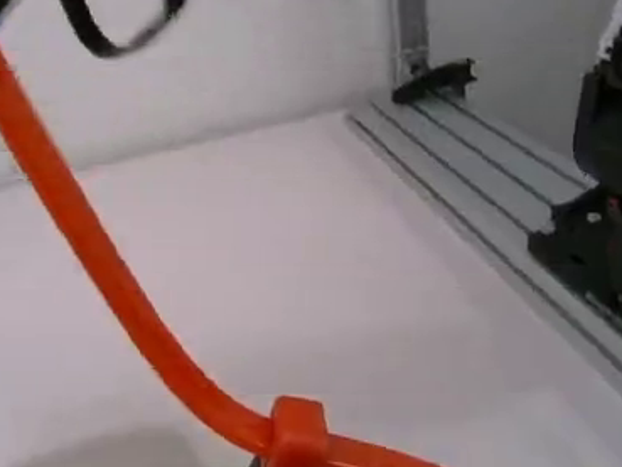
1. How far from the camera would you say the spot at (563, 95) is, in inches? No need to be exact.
38 inches
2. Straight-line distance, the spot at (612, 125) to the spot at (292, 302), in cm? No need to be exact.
28 centimetres
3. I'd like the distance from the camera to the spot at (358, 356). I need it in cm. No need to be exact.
47 centimetres
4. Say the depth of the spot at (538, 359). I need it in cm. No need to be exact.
45 centimetres
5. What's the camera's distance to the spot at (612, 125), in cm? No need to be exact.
36 centimetres
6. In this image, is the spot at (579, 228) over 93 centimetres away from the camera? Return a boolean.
False
